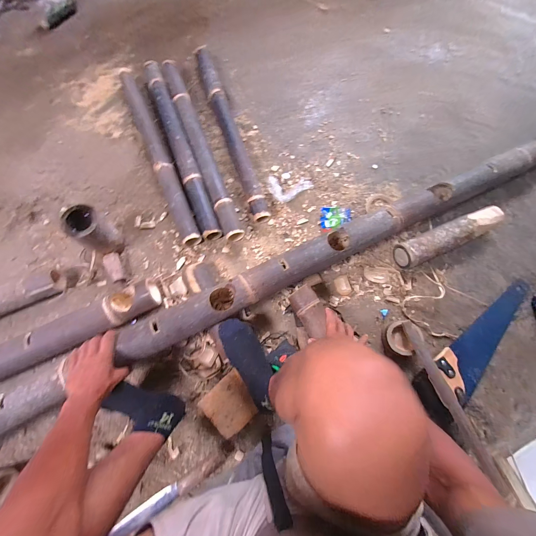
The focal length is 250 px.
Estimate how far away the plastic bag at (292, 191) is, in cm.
80.8
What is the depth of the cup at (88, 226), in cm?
70.7
